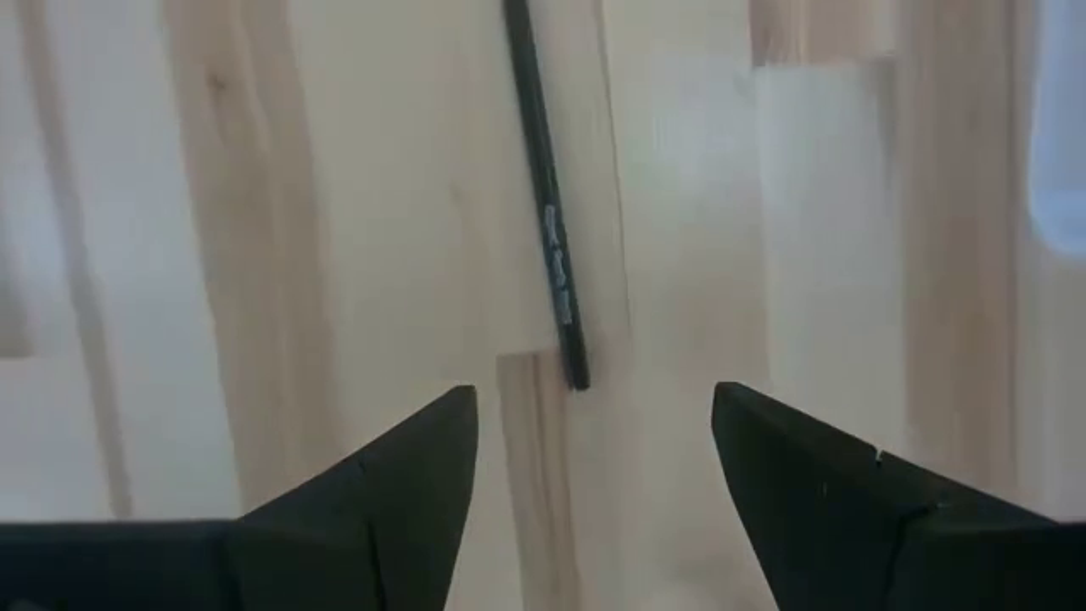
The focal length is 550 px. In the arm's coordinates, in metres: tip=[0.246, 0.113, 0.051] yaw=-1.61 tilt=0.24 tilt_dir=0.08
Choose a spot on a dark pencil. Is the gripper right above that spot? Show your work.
Dark pencil: pixel (518, 28)
Spot straight below the gripper: (584, 344)
Offset right in the picture: about -0.020 m
Offset up in the picture: about 0.093 m
Picture right, in the arm's axes = (cos(yaw), sin(yaw)) = (cos(-1.61), sin(-1.61)) = (-0.039, -0.999)
Picture up, in the arm's axes = (-sin(yaw), cos(yaw)) = (0.999, -0.039)
Move = offset right * picture right + offset up * picture up = -0.020 * (-0.039, -0.999) + 0.093 * (0.999, -0.039) = (0.094, 0.016) m
Goal = tip + move = (0.246, 0.113) + (0.094, 0.016) = (0.340, 0.129) m
Distance to move = sqrt(0.094^2 + 0.016^2) = 0.095 m
Lined up (within 0.02 m)? 0.095 >= 0.02, so no
